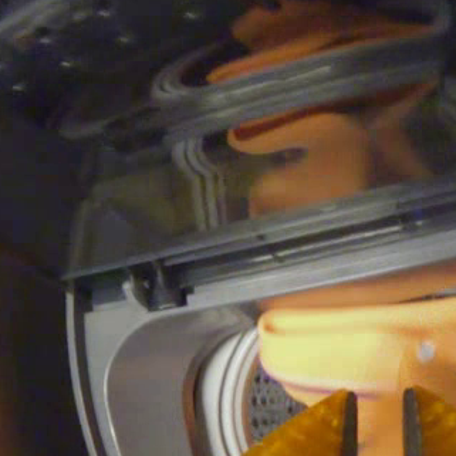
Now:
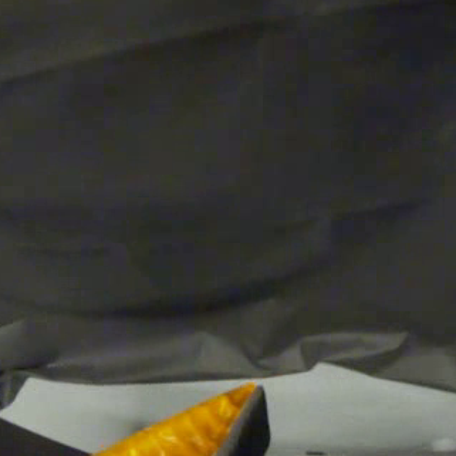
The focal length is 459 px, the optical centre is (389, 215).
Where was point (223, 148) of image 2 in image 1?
out of view
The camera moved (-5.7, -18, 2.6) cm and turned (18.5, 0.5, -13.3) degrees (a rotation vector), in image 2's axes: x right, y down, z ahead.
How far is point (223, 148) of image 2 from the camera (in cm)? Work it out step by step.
Same point in image 1: out of view, so can't triangulate
Depth by eye ≈ 42.8 cm
